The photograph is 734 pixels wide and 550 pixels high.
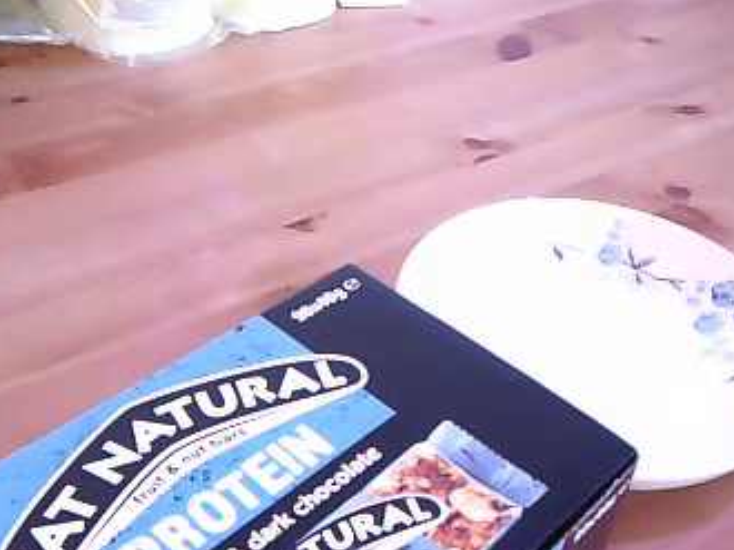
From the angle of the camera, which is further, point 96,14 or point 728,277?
point 96,14

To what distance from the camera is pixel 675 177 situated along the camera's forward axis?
0.651 meters

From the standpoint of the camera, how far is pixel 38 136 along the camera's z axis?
2.023 ft

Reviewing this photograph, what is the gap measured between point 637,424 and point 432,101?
1.004ft

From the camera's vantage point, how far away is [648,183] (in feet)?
2.103

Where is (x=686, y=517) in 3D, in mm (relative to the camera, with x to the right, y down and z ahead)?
(140, 106, 437)

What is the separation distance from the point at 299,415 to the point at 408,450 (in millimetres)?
39

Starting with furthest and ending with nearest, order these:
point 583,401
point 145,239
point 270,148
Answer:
point 270,148 → point 145,239 → point 583,401

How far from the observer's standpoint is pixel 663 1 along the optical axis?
85.3 centimetres

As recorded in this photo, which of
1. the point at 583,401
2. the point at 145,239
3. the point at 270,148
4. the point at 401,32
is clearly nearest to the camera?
the point at 583,401

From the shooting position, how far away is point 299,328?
0.374 metres

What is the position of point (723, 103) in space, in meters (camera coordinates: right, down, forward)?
(0.251, -0.119, 0.730)

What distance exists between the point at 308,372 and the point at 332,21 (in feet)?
1.552

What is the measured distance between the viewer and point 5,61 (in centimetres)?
68.1

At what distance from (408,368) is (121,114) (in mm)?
356

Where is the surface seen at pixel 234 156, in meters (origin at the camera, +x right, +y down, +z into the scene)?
(-0.081, -0.072, 0.622)

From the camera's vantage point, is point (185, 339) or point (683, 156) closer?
point (185, 339)

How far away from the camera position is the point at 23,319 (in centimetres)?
49.3

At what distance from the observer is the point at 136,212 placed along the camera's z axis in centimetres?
56.8

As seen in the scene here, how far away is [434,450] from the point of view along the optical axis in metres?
0.333

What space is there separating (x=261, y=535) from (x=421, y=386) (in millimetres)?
86

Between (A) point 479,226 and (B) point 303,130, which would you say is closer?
(A) point 479,226

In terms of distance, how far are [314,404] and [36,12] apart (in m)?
0.439
